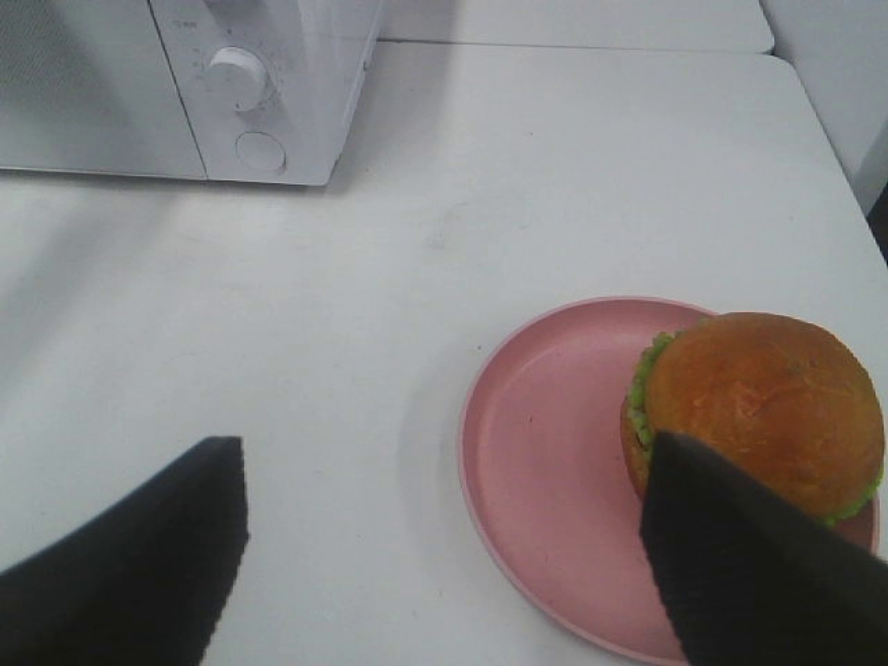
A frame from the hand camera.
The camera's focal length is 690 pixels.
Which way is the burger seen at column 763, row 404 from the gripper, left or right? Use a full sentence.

The burger seen at column 763, row 404 lies to the gripper's right.

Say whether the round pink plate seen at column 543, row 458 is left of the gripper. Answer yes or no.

No.

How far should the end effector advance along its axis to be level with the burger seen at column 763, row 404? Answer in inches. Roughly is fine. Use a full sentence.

Measured along the approach axis, the fingertips are short of the burger seen at column 763, row 404 by 6 in.

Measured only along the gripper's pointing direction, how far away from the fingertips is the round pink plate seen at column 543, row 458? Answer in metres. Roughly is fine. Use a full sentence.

The forward distance from the fingertips along the gripper's pointing direction to the round pink plate seen at column 543, row 458 is 0.23 m.

